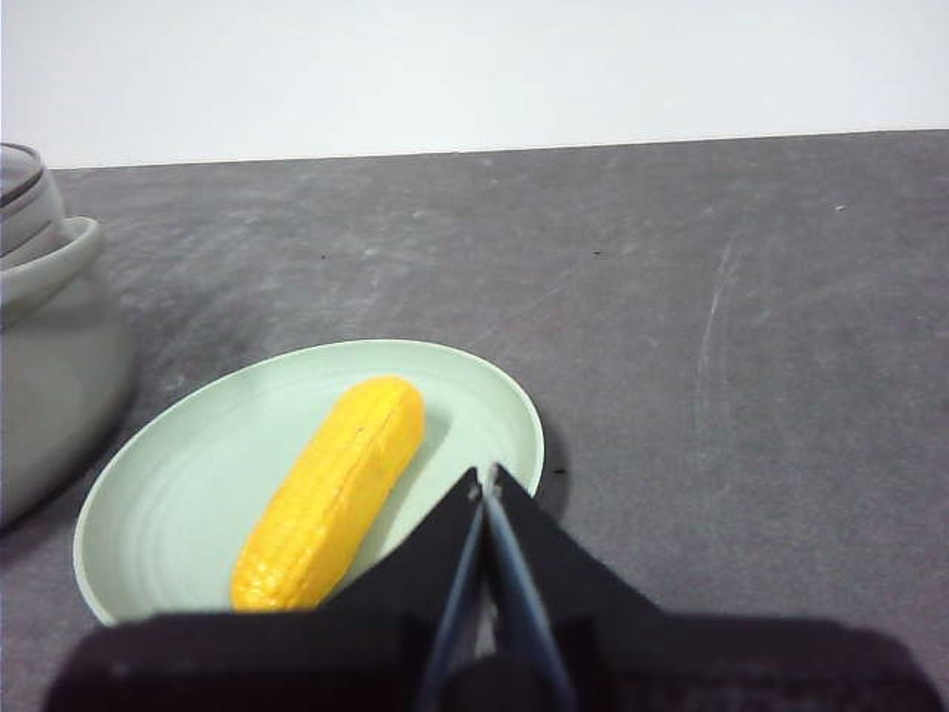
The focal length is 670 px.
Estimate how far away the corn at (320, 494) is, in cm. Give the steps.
Physical size ≈ 4.0 cm
Edges: (287, 474), (371, 525)
Size in the image = √((371 − 287)² + (525 − 474)²) = 98 px
Depth = focal length × physical size / size in the image = 670 × 4.0 / 98 = 27.3 cm
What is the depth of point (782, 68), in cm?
65.5
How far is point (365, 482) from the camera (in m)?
0.277
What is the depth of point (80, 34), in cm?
77.2
